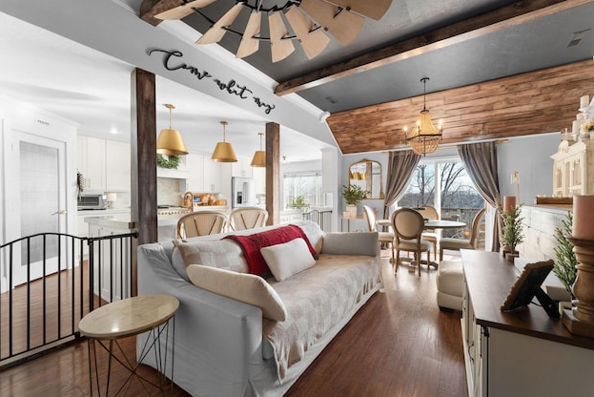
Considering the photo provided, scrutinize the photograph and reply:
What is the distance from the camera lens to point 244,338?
50.9 inches

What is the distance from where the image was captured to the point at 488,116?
4.23 metres

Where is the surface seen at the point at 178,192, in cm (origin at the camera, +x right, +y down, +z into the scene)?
(-306, -16, 666)

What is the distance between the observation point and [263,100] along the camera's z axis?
11.8 ft

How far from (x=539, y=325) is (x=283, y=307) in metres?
1.12

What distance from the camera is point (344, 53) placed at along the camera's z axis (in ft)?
9.65

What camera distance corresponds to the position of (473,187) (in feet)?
16.3

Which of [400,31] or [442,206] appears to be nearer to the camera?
[400,31]

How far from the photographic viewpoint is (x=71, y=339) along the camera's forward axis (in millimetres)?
2133

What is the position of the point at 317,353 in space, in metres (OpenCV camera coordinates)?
(0.15, 1.13, 1.87)

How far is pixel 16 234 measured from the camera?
329 cm

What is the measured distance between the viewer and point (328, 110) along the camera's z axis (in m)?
4.98

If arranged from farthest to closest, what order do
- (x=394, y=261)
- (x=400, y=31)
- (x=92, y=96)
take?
(x=394, y=261)
(x=92, y=96)
(x=400, y=31)

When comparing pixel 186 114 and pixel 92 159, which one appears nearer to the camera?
pixel 186 114

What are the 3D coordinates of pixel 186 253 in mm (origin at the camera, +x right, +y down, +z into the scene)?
(-783, 389, 1825)

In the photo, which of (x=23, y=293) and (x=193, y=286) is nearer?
(x=193, y=286)

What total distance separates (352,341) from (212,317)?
1286 mm

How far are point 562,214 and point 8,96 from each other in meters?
5.49

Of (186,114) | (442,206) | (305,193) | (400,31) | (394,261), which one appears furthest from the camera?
(305,193)

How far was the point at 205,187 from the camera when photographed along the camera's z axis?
22.8ft

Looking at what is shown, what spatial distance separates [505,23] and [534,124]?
294 cm

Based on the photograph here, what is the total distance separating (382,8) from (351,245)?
7.76ft

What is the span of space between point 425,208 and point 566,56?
9.25 feet
